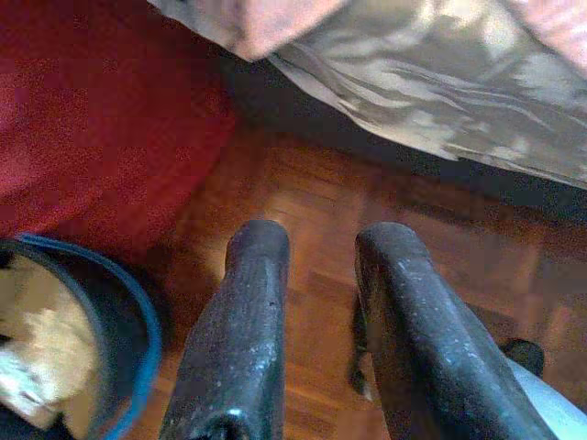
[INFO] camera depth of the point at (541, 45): 28.1 centimetres
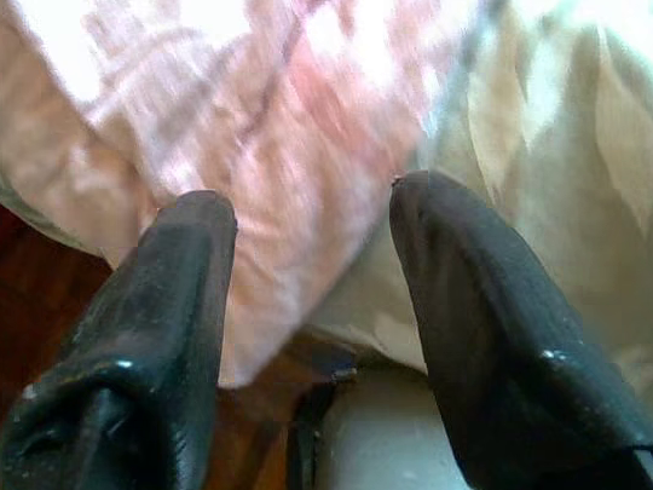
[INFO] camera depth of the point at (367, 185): 13.6 centimetres
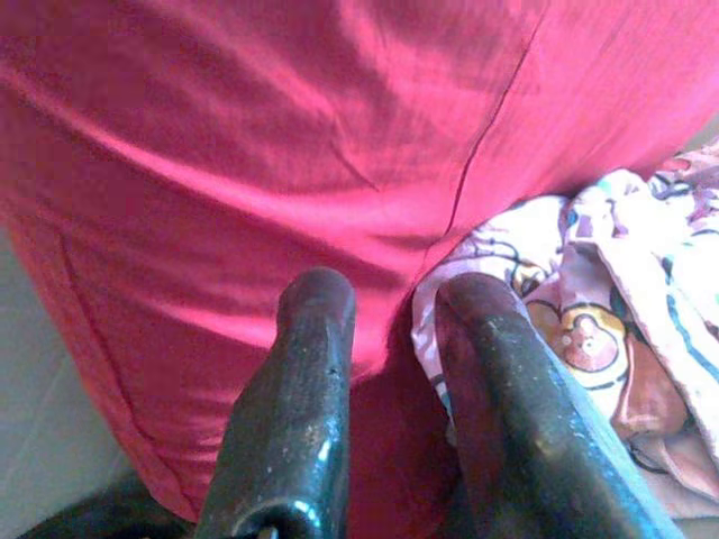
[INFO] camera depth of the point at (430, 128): 25.3 centimetres
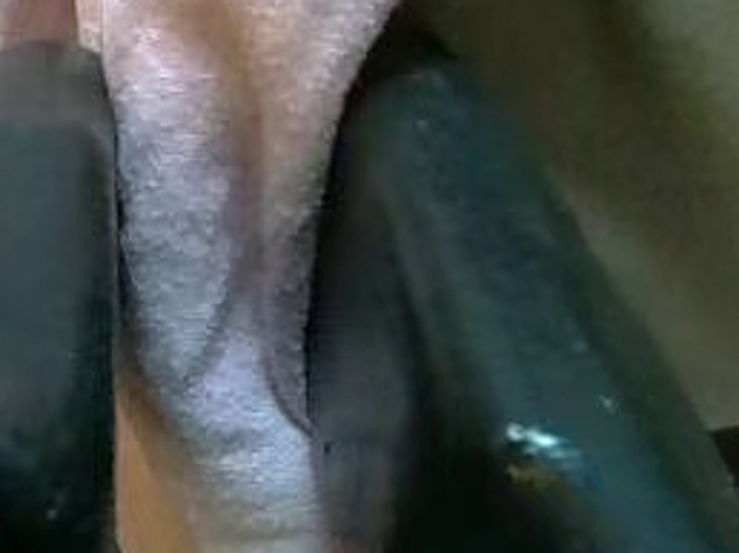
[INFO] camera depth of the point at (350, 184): 7.2 centimetres
